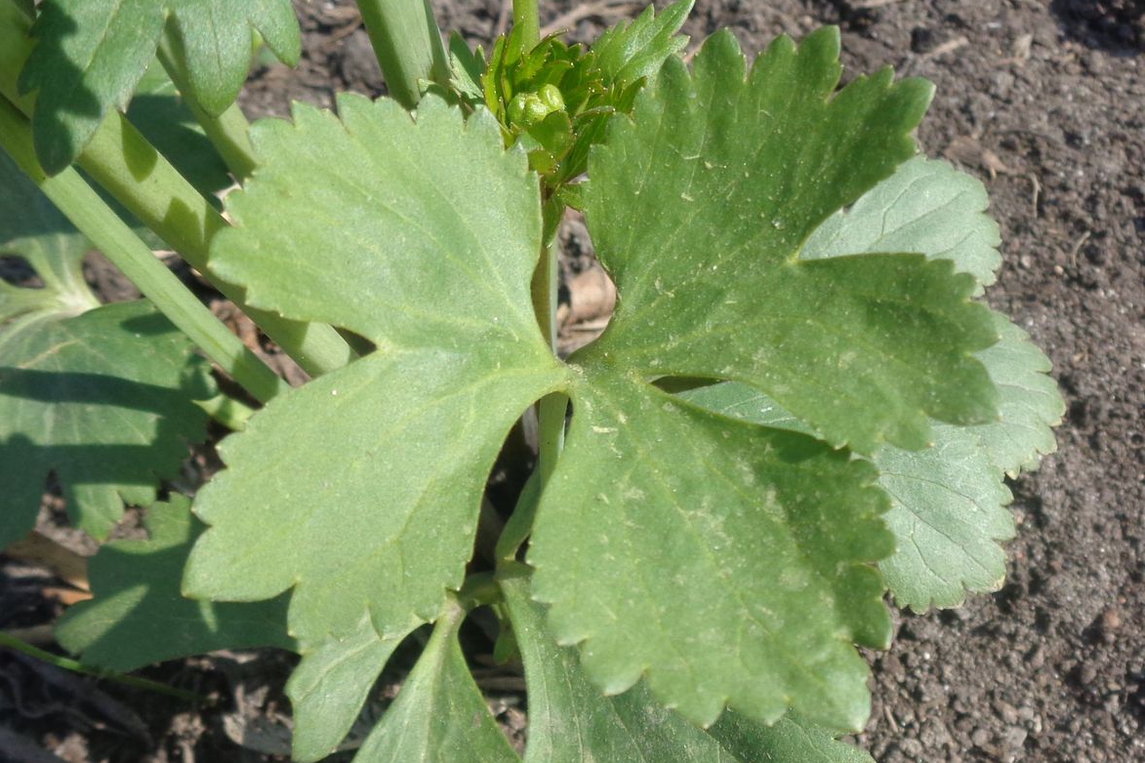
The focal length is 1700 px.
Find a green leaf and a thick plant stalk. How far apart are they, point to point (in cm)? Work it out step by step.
Green leaf: at (394, 409), depth: about 21.5 cm
Thick plant stalk: at (91, 215), depth: about 21.1 cm
Offset across the image: about 4.4 cm
Depth offset = 21.5 - 21.1 = 0.4 cm
Distance = sqrt(offset across the image^2 + depth offset^2) = sqrt(4.4^2 + 0.4^2) = 4.4 cm
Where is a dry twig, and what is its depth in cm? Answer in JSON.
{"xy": [54, 762], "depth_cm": 28.6}
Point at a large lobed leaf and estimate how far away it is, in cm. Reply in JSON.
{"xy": [782, 327], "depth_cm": 21.4}
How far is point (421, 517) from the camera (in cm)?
21.3
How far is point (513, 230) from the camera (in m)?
0.22
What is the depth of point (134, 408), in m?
0.27
